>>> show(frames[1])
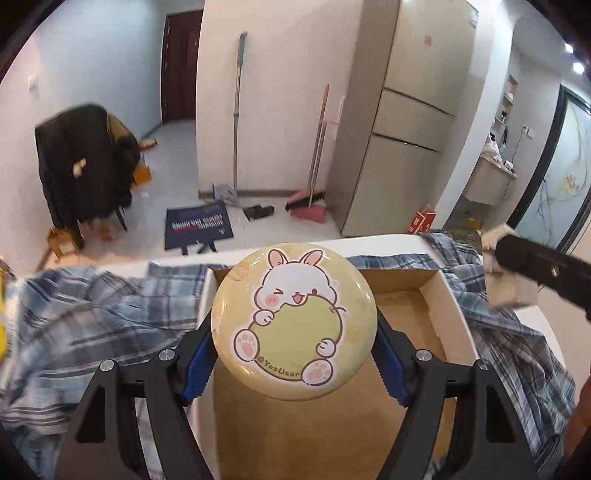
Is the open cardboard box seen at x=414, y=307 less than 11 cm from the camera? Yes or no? no
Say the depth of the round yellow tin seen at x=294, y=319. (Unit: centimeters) about 8.2 cm
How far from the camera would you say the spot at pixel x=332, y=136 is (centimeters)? about 139.0 cm
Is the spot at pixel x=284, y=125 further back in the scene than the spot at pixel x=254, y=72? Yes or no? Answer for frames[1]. yes
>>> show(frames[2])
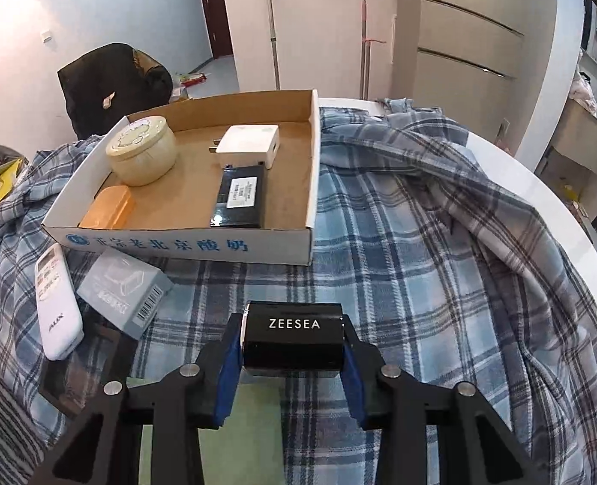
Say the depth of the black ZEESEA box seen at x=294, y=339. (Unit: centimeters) about 10.1 cm
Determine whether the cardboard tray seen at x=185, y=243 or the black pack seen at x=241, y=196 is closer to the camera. the cardboard tray
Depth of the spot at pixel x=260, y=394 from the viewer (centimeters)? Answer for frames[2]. about 11.7 cm
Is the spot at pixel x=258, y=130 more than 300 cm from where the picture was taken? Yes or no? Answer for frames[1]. no
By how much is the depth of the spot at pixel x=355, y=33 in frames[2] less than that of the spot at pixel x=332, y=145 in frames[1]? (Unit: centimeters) 34.4 cm
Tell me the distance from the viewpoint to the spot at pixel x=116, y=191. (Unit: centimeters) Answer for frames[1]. about 91.6 cm
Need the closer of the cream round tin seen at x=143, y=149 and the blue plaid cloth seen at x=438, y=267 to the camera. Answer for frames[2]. the blue plaid cloth
